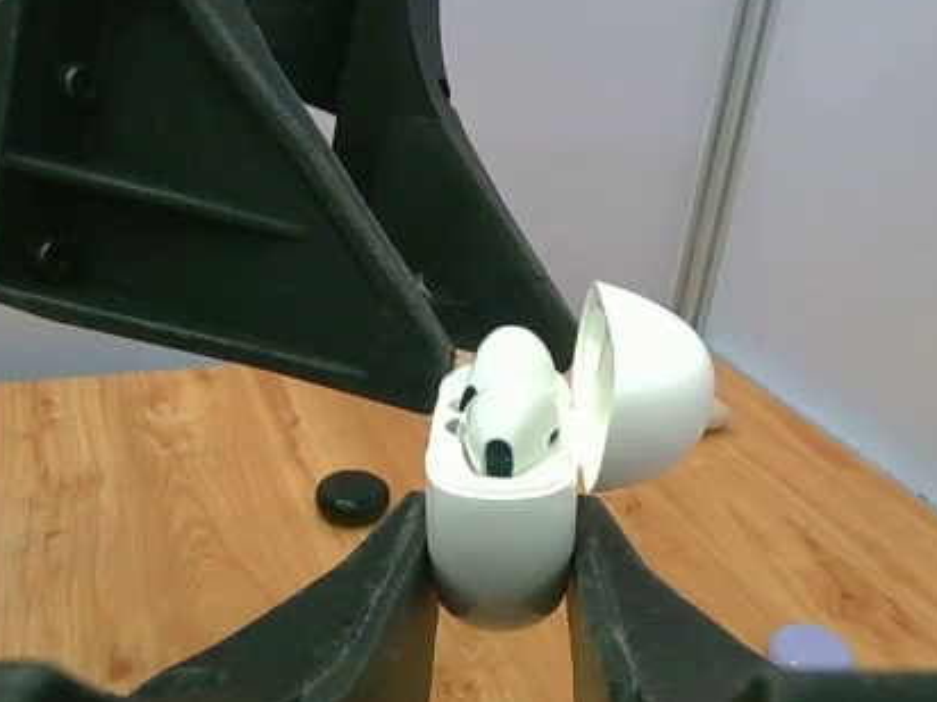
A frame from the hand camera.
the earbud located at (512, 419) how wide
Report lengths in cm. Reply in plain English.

To fit around the earbud located at (512, 419), the fingers should spread 1.3 cm.

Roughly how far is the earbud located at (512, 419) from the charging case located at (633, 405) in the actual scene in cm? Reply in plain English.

The distance separating the earbud located at (512, 419) and the charging case located at (633, 405) is roughly 1.7 cm.

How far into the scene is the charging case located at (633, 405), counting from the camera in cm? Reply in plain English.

From the viewpoint of this photo, the charging case located at (633, 405) is 12.0 cm away.

